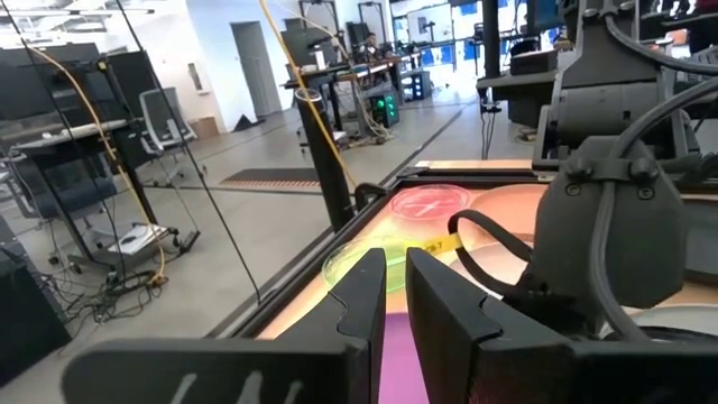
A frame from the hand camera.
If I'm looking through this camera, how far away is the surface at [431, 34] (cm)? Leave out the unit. 553.4
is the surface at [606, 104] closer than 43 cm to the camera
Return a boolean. true
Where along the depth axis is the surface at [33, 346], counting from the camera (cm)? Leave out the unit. 205.6
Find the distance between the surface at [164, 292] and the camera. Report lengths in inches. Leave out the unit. 95.4
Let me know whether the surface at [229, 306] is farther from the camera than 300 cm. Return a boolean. false
